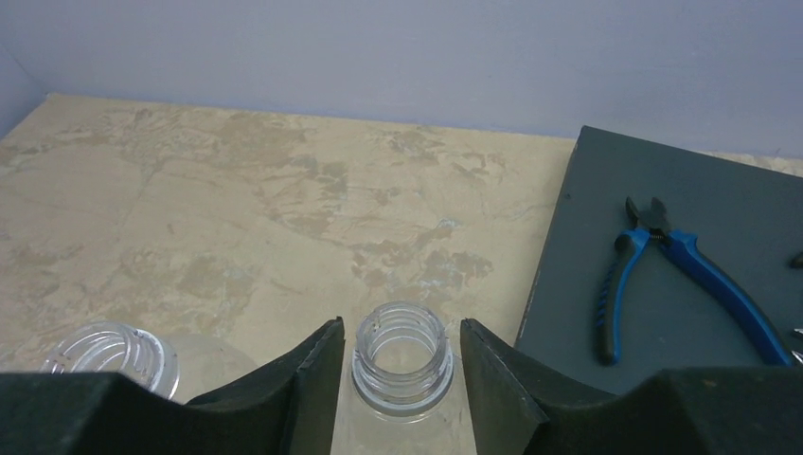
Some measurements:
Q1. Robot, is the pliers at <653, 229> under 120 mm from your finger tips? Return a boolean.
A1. false

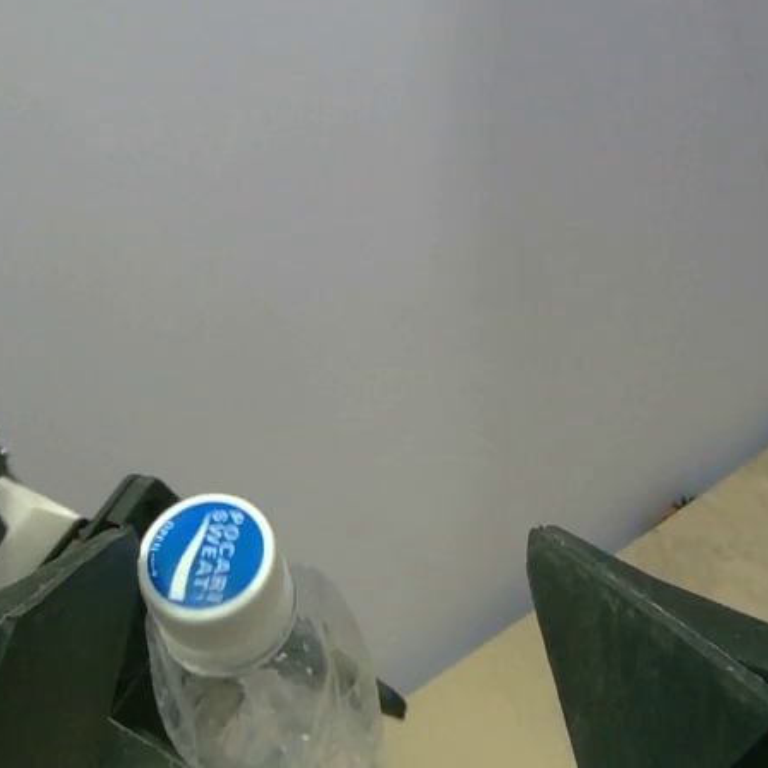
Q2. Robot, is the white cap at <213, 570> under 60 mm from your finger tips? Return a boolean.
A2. true

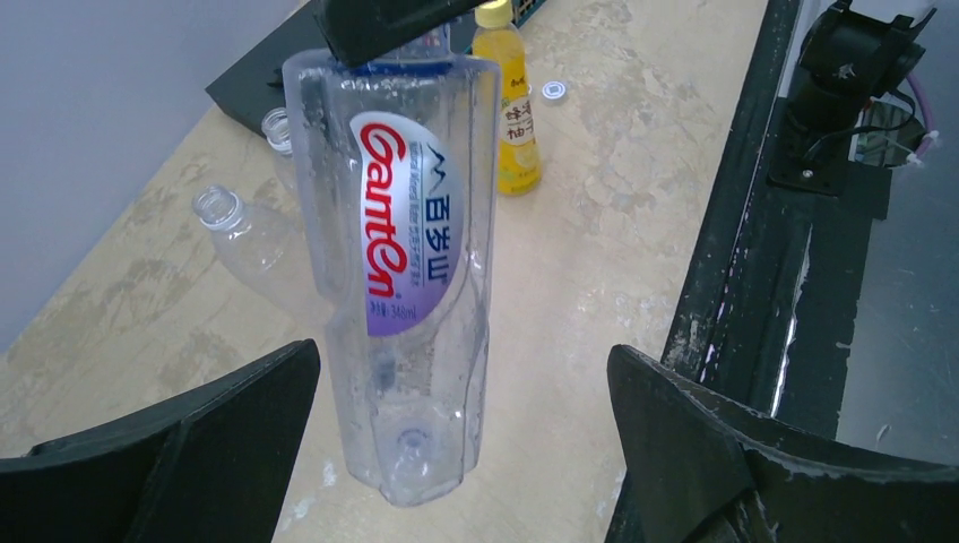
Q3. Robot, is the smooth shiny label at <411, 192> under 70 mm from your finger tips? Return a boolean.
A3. true

